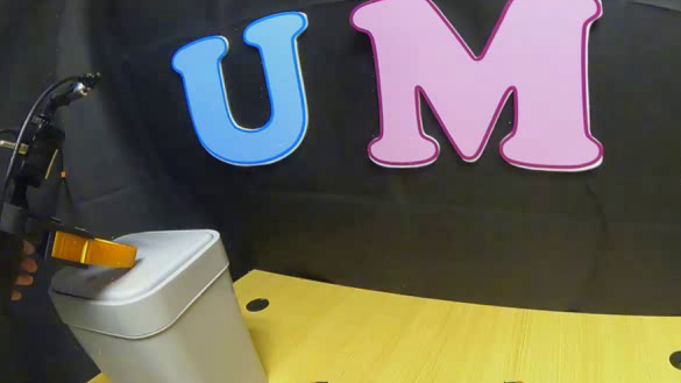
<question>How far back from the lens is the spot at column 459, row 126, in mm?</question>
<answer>Approx. 506 mm</answer>
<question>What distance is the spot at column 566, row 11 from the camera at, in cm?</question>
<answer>Approx. 36.7 cm</answer>
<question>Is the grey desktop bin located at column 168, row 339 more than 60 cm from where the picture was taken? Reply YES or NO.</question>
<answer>NO</answer>
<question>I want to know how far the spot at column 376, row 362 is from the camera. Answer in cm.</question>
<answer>Approx. 55.4 cm</answer>
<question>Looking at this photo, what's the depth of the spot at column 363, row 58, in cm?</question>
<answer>Approx. 53.4 cm</answer>
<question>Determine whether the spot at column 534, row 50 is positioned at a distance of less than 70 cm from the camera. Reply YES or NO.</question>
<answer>YES</answer>
